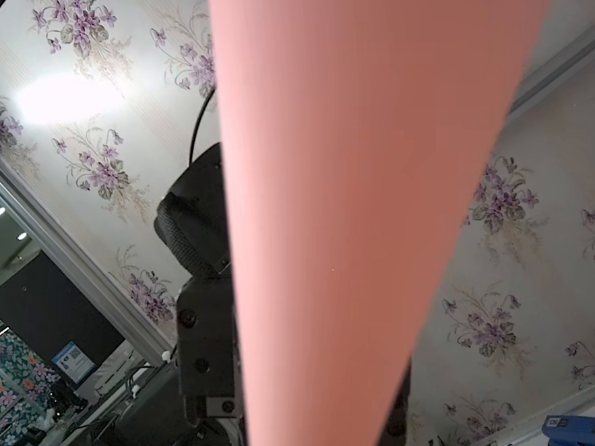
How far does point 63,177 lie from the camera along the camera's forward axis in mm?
745

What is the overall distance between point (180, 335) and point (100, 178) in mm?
621

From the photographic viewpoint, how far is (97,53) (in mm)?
674

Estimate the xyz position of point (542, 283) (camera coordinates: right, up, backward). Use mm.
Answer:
(373, -85, -676)

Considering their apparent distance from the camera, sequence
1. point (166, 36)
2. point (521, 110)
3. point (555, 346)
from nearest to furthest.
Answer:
point (521, 110) → point (166, 36) → point (555, 346)

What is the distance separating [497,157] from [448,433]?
453mm

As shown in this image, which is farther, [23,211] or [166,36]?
[23,211]

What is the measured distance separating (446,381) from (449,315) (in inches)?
4.56

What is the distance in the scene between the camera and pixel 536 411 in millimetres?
738

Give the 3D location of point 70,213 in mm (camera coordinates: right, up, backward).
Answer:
(-374, 14, -765)

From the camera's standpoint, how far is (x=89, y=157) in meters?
0.727

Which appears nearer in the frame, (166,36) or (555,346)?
(166,36)

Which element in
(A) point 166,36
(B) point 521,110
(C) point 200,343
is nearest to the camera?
(C) point 200,343

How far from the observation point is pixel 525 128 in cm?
61.6

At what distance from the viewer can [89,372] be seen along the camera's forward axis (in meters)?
0.912

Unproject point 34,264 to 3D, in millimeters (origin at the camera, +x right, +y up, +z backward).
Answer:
(-492, -73, -868)

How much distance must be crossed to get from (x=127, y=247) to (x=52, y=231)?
0.397ft

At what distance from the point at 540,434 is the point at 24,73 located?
36.46 inches

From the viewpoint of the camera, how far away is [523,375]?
725mm

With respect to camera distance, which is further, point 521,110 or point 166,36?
point 166,36

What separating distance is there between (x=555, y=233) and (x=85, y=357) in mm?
868

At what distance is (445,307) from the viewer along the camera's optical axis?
71.6 centimetres

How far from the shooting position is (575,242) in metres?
0.649
